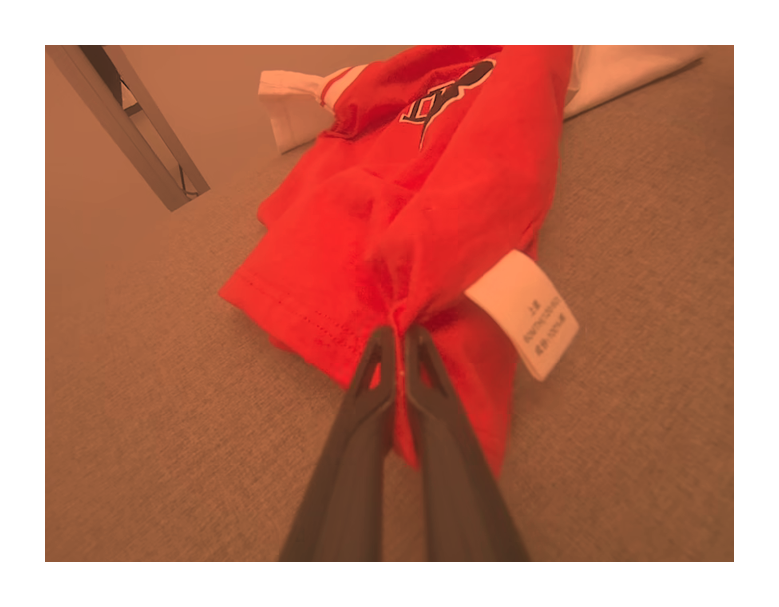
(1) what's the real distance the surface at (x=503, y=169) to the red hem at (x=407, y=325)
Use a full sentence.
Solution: Measured point to point, the surface at (x=503, y=169) and the red hem at (x=407, y=325) are 65 millimeters apart.
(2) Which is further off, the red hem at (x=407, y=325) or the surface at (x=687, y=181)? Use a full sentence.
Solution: In terms of distance to the camera, between the red hem at (x=407, y=325) and the surface at (x=687, y=181) the larger belongs to the surface at (x=687, y=181).
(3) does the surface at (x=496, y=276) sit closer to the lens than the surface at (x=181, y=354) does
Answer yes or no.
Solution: yes
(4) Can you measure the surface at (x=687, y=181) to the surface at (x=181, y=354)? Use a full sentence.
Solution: The surface at (x=181, y=354) lies at a distance from the surface at (x=687, y=181) of about 257 millimeters.
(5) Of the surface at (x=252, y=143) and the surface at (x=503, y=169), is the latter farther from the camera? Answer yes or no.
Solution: no
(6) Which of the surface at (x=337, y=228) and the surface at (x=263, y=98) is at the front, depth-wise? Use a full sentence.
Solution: Of the surface at (x=337, y=228) and the surface at (x=263, y=98), nearest the camera position is the surface at (x=337, y=228).
